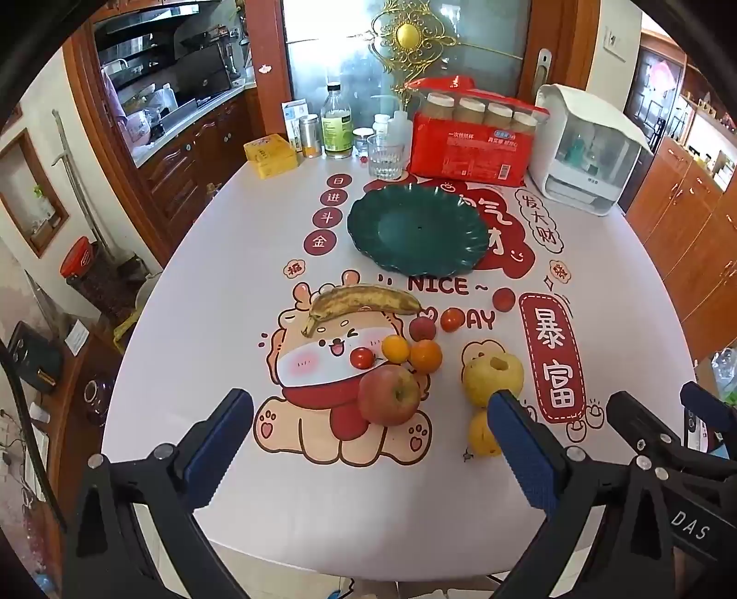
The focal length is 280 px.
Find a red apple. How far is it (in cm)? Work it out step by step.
Pixel: (389, 396)
Opposite edges: (357, 395), (420, 395)
Span in the image = 420 - 357 = 63 px
Physical span ≈ 6.5 cm
Depth = focal length × physical span / span in the image = 280 × 6.5 / 63 = 28.9 cm
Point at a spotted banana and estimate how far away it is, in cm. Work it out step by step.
Pixel: (364, 302)
Opposite edges: (309, 315), (409, 293)
Span in the image = √((409 - 309)² + (315 - 293)²) = 102 px
Physical span ≈ 13.3 cm
Depth = focal length × physical span / span in the image = 280 × 13.3 / 102 = 36.5 cm
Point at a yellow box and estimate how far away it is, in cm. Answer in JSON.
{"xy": [272, 155], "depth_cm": 57.6}
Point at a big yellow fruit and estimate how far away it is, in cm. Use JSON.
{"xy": [493, 378], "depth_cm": 27.1}
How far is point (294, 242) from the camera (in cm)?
46.6
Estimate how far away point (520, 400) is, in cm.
31.2
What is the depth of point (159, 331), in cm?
37.3
